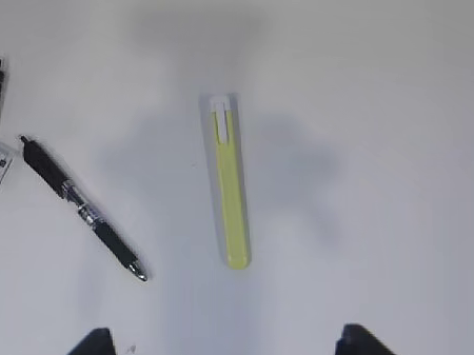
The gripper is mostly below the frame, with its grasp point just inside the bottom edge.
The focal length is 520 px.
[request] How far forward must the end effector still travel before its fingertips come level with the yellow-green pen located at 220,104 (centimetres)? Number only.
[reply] 28.2
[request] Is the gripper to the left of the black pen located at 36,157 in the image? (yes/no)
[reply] no
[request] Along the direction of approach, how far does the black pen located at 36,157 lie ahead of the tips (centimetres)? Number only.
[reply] 28.8
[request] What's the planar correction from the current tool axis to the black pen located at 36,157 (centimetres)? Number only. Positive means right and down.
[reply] [-13.5, 3.8]
